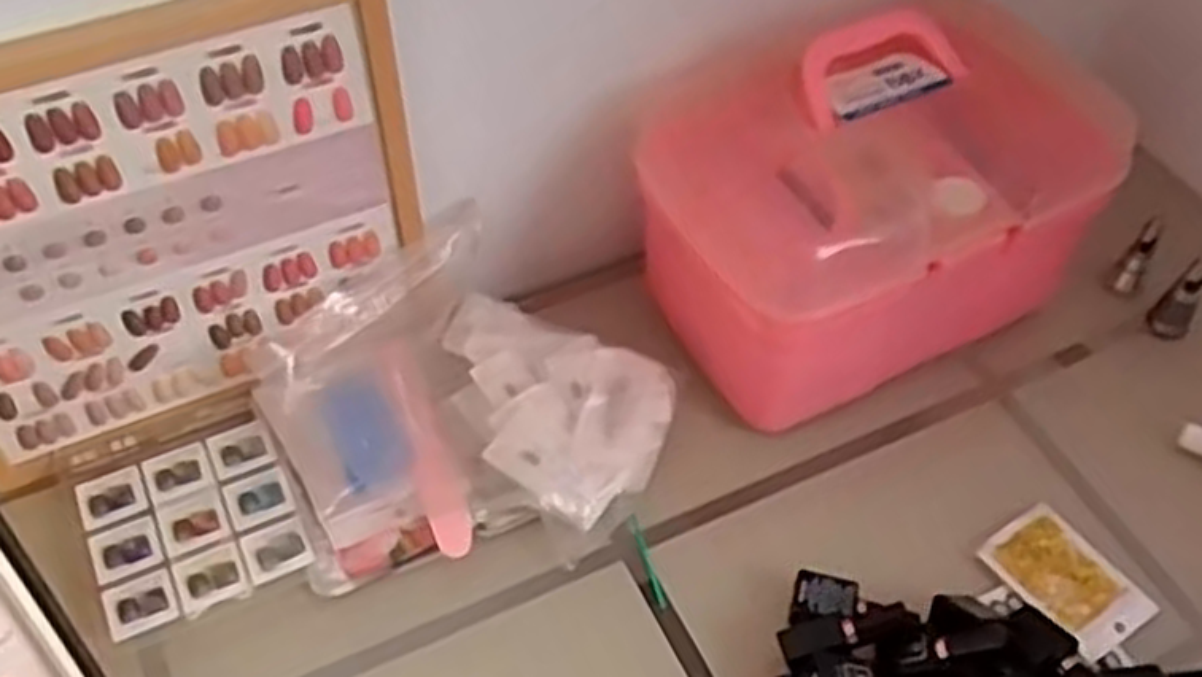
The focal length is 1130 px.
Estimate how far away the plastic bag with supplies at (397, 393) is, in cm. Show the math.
Edge pixels: (368, 263), (459, 559)
True size ≈ 20.9 cm
Size in pixels = √((459 − 368)² + (559 − 263)²) = 310 px
Distance from the camera = focal length × true size / size in pixels = 1130 × 20.9 / 310 = 76.2 cm
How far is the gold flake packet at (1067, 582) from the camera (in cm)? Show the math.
Edge pixels: (1005, 525), (1127, 639)
True size ≈ 10.9 cm
Size in pixels = √((1127 − 1005)² + (639 − 525)²) = 167 px
Distance from the camera = focal length × true size / size in pixels = 1130 × 10.9 / 167 = 73.8 cm
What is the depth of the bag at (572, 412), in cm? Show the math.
Edge pixels: (442, 338), (670, 425)
True size ≈ 17.3 cm
Size in pixels = √((670 − 442)² + (425 − 338)²) = 244 px
Distance from the camera = focal length × true size / size in pixels = 1130 × 17.3 / 244 = 80.1 cm
